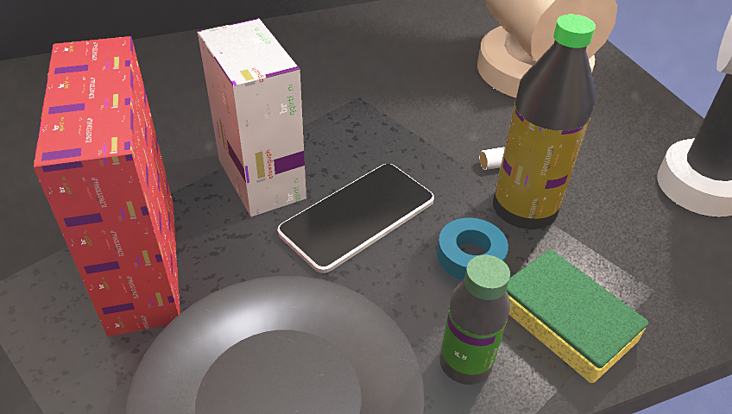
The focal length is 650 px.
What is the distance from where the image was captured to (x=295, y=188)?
2.110 feet

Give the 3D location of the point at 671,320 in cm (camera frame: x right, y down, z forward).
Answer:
(26.5, 9.8, 56.6)

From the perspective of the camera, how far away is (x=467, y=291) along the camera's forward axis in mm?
458

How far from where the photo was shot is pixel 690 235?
2.101 feet

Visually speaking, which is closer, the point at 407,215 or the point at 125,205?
the point at 125,205

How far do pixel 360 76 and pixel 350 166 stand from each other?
0.569ft

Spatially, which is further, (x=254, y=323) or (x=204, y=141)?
(x=204, y=141)

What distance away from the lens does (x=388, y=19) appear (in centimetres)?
92.8

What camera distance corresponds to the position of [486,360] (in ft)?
1.623

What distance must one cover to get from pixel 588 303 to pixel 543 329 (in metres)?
0.045

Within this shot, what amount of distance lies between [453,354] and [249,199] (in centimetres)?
24.9

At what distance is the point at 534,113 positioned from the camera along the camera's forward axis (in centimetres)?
55.2

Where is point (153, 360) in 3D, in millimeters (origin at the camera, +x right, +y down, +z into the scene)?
(-164, 119, 504)

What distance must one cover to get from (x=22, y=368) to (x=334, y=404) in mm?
248

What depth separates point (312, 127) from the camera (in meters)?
0.745

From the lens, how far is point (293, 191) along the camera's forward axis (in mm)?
645

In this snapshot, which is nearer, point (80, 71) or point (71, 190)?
point (71, 190)
